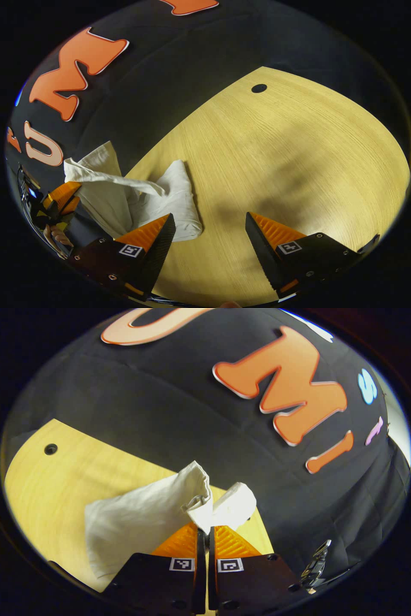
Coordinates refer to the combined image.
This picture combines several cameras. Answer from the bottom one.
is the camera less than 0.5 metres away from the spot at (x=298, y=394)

Yes.

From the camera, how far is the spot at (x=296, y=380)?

Depth: 0.228 metres.

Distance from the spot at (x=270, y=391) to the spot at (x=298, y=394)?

That's roughly 0.081 metres.

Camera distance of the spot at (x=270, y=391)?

0.273 metres.

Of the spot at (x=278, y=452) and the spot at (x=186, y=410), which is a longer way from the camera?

The spot at (x=278, y=452) is further away.

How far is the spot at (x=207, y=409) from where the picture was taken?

Its depth is about 0.337 metres.

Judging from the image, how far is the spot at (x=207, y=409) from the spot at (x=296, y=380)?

~0.260 metres

